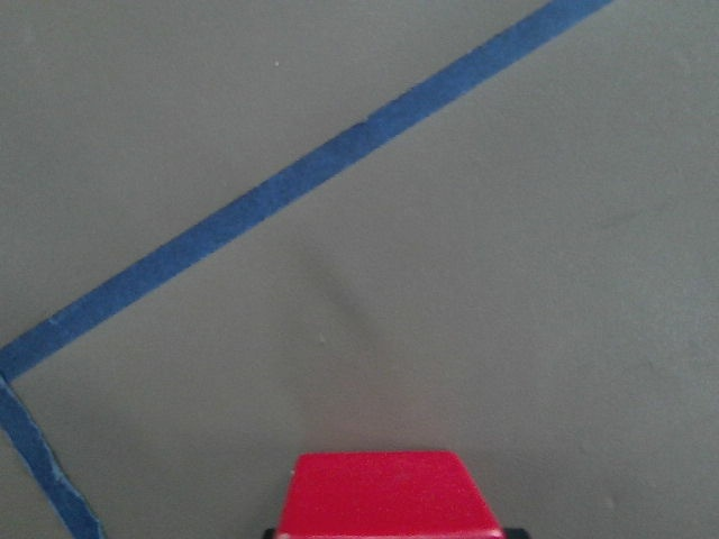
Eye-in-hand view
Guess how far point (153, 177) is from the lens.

Approx. 163 mm.

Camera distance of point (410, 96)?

Approx. 164 mm.

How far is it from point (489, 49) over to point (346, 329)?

Approx. 99 mm.

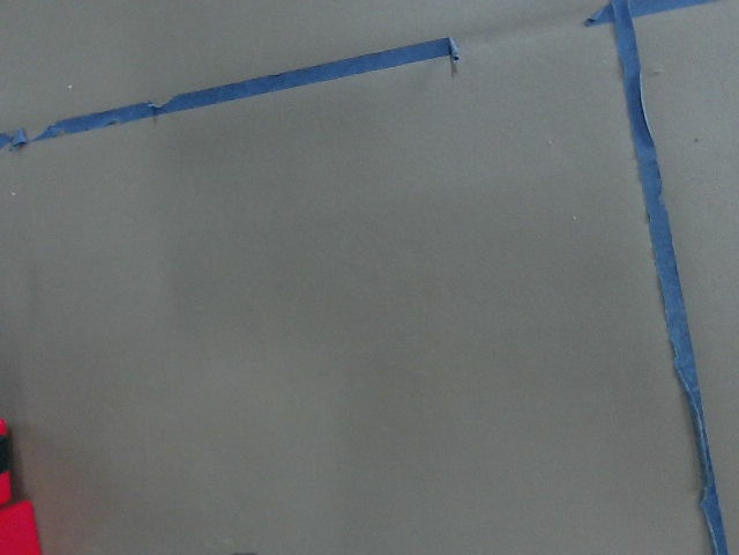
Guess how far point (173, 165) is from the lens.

Approx. 322 mm.

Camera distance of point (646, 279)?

Approx. 276 mm.

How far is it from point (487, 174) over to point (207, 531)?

Approx. 255 mm.

